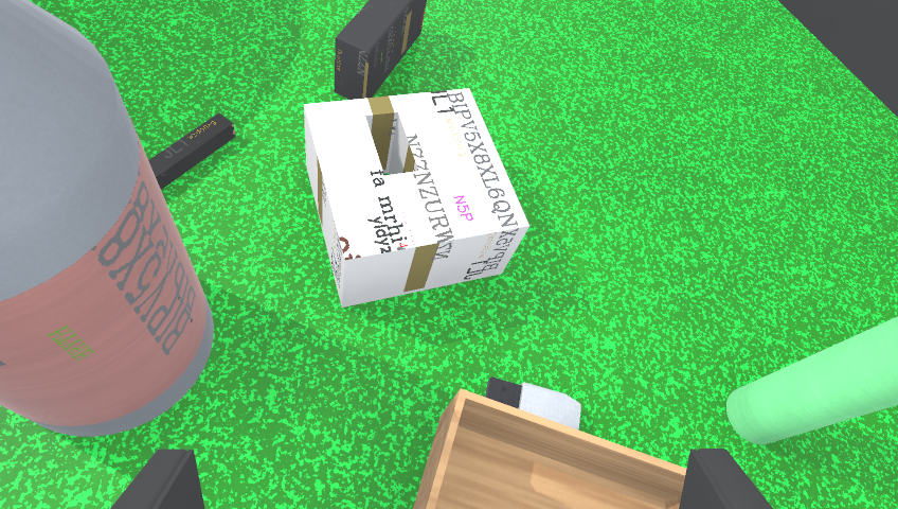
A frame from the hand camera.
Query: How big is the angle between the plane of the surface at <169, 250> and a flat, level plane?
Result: about 90°
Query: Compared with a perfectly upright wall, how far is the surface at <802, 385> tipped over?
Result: about 0°
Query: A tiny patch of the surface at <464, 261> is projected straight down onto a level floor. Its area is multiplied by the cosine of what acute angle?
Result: about 90°
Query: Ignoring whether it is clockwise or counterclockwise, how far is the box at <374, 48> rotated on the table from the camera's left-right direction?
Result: about 66°
